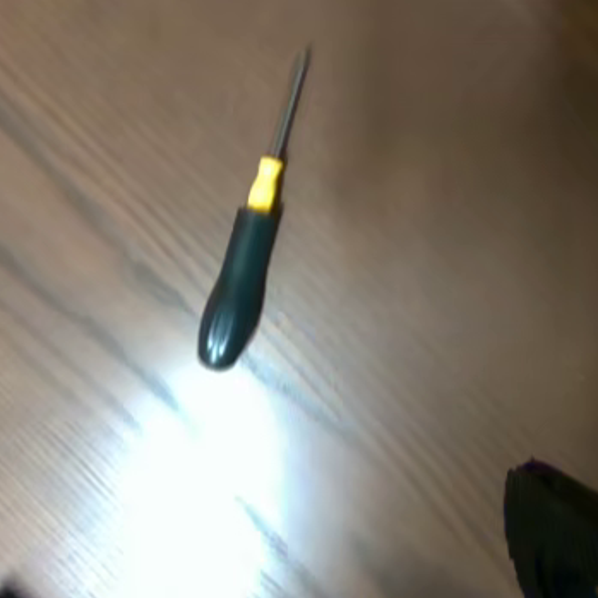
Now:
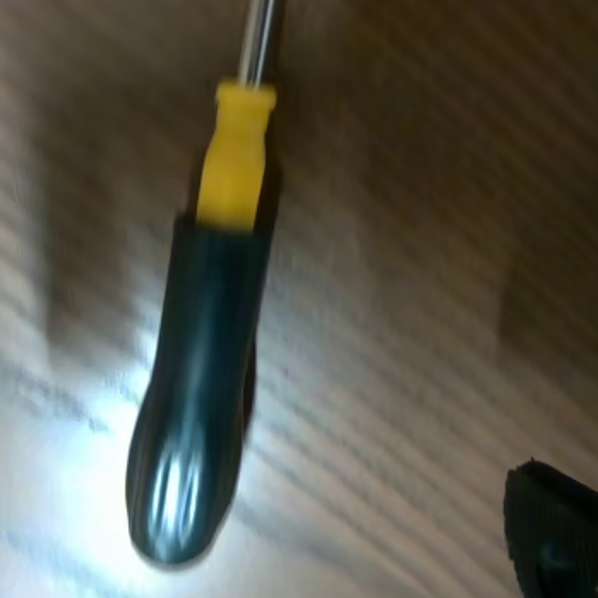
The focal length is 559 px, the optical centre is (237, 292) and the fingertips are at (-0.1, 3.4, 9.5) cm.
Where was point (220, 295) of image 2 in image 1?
[251, 237]
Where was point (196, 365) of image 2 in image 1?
[237, 268]
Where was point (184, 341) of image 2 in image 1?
[233, 258]
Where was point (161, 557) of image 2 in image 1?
[212, 363]
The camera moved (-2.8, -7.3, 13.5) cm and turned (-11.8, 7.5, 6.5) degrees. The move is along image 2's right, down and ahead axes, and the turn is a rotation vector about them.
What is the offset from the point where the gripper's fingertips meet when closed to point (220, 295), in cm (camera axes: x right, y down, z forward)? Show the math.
Match in image 1: (251, 237)
Lens distortion: small
Corrected for the turn = (251, 237) rotated by (11.8, -7.5, -6.5) degrees = (163, 119)
Disparity in y = 119 - 295 = -176 px
Pixels from centre = 119 - 292 = -173 px
Depth = (focal length · move down - pixels from centre · move ahead) / disparity = (559 · (-7.3) - (-173) · 13.5) / (-176) = (-4080.7 - (-2335.5)) / (-176) = -1745.2 / (-176) = 9.9 cm
Right of the camera = (x - centre x) · depth / focal length = (220 - 237) · 9.9 / 559 = -0.3 cm
Down from the camera = (y - centre y) · depth / focal length = (295 - 292) · 9.9 / 559 = 0.1 cm
From the fingertips = (right, down, depth) - fingertips = (-0.3, 0.1, 9.9) - (-0.1, 3.4, 9.5) = (-0.2, -3.3, 0.4) cm
Between the fingers? no
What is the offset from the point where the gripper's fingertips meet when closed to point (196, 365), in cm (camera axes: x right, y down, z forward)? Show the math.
Match in image 1: (237, 268)
Lens distortion: small
Corrected for the turn = (237, 268) rotated by (11.8, -7.5, -6.5) degrees = (153, 154)
Disparity in y = 154 - 365 = -211 px
Pixels from centre = 154 - 292 = -138 px
Depth = (focal length · move down - pixels from centre · move ahead) / disparity = (559 · (-7.3) - (-138) · 13.5) / (-211) = (-4080.7 - (-1863)) / (-211) = -2217.7 / (-211) = 10.5 cm
Right of the camera = (x - centre x) · depth / focal length = (196 - 237) · 10.5 / 559 = -0.8 cm
Down from the camera = (y - centre y) · depth / focal length = (365 - 292) · 10.5 / 559 = 1.4 cm
From the fingertips = (right, down, depth) - fingertips = (-0.8, 1.4, 10.5) - (-0.1, 3.4, 9.5) = (-0.7, -2.0, 1.0) cm
Between the fingers? no
